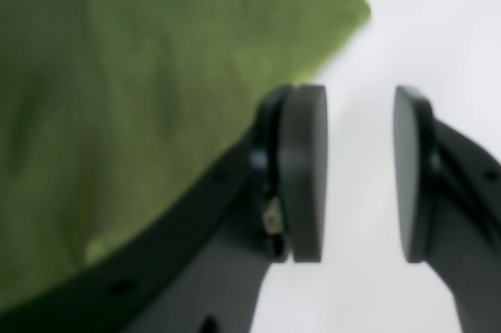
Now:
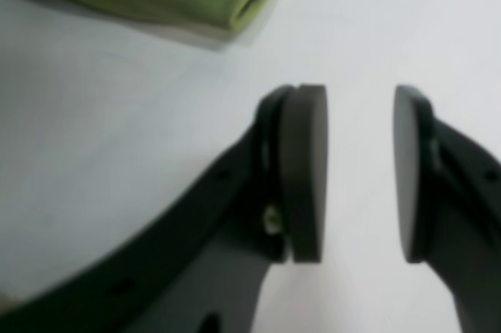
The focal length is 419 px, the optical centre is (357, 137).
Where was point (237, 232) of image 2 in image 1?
on the gripper
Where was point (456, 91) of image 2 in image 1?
out of view
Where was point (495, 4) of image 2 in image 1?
out of view
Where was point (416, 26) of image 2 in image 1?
out of view
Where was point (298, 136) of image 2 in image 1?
on the gripper
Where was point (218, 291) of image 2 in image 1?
on the gripper
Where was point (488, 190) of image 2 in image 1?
on the gripper
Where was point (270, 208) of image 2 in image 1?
on the gripper
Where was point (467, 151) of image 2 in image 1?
on the gripper
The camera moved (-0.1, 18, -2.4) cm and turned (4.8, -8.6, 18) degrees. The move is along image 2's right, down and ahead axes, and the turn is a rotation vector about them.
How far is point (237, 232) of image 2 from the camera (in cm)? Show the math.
Match in image 1: it moves with the camera, so can't triangulate
Depth ≈ 7.6 cm
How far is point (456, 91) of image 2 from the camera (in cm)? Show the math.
Match in image 1: out of view, so can't triangulate
Depth ≈ 18.2 cm
